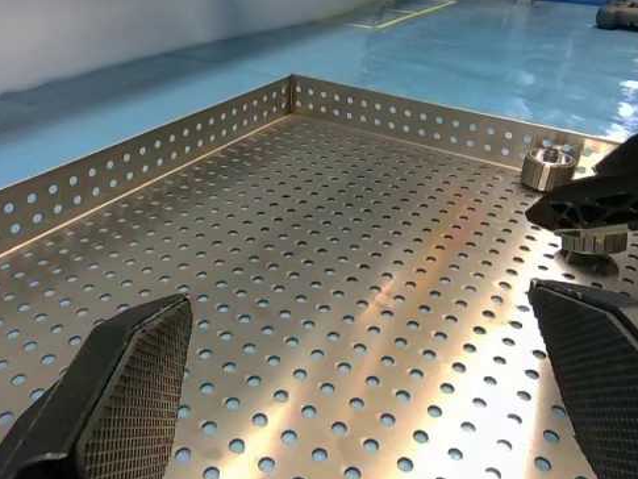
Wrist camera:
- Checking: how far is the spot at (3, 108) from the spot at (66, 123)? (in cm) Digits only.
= 8.4
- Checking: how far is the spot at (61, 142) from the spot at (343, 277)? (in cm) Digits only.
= 31.0
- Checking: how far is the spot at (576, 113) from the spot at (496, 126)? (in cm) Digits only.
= 18.7
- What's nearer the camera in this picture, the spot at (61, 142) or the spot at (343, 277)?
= spot at (343, 277)
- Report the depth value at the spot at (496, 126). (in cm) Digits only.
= 42.3
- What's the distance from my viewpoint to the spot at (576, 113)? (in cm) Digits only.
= 55.1
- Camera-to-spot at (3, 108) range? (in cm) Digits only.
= 51.5
